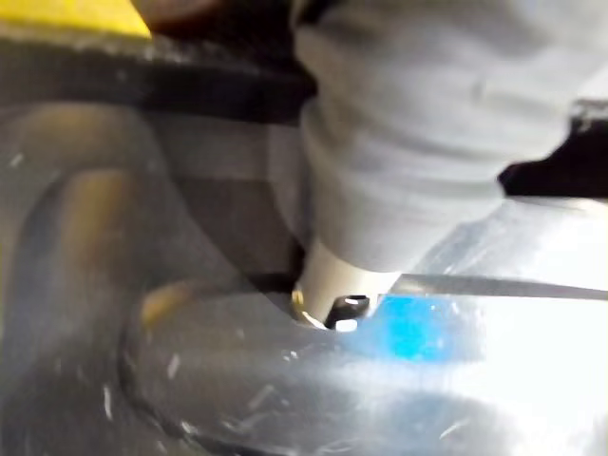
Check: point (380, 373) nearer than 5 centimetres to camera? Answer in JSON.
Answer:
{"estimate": false}
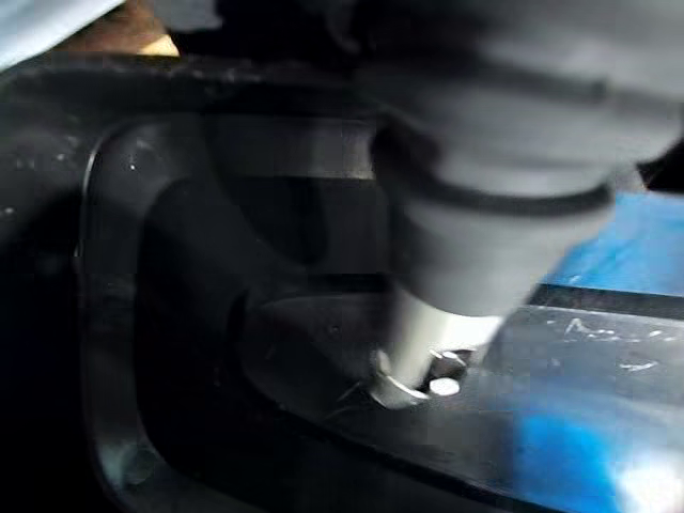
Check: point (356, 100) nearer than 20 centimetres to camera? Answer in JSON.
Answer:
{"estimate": true}
